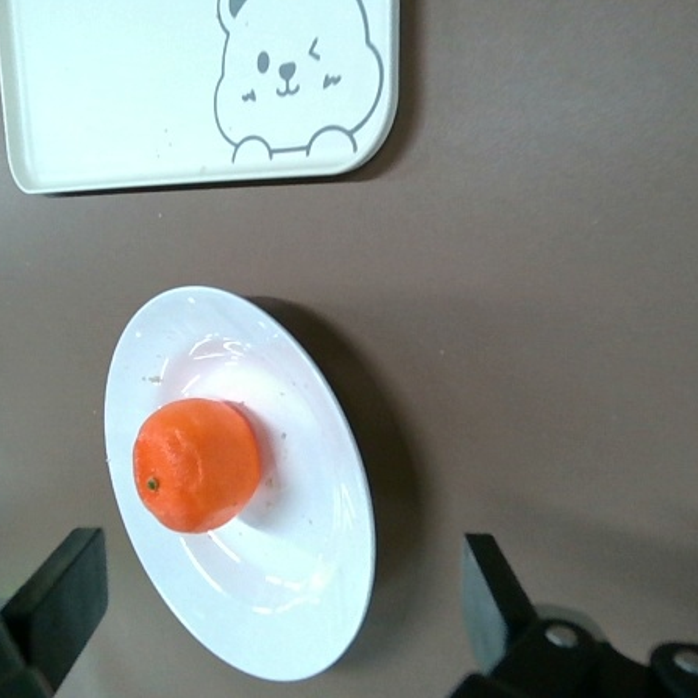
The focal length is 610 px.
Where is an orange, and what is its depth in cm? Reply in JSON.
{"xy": [197, 466], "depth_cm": 31.8}
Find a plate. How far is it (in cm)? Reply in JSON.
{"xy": [302, 575], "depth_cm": 34.3}
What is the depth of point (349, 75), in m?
0.279
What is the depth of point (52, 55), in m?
0.444
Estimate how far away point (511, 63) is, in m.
0.235
